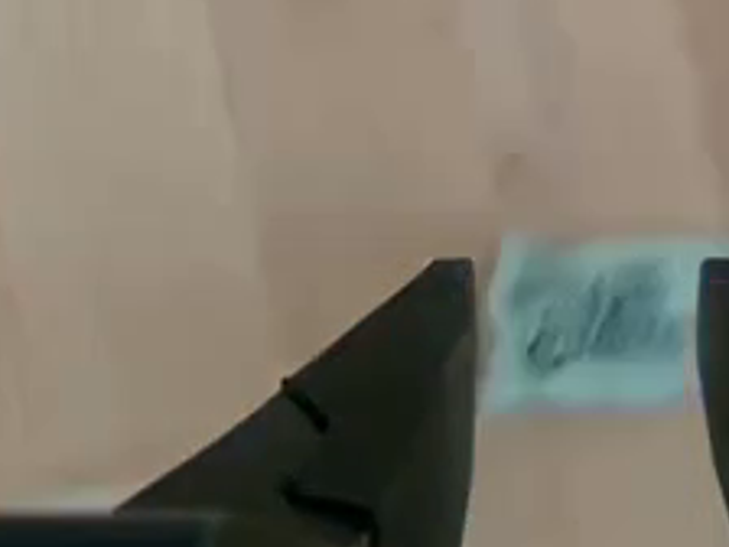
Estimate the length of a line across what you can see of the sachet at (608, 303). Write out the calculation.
Actual size ≈ 3.3 cm
Edges: (607, 407), (609, 237)
Apparent size = √((609 − 607)² + (407 − 237)²) = 170 px
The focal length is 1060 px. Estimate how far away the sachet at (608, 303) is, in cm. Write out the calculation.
Distance from the camera = focal length × actual size / apparent size = 1060 × 3.3 / 170 = 20.6 cm
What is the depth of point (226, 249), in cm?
19.5
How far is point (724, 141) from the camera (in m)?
0.216
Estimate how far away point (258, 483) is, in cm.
6.1
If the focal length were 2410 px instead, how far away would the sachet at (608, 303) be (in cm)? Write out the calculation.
Distance from the camera = focal length × actual size / apparent size = 2410 × 3.3 / 170 = 46.8 cm
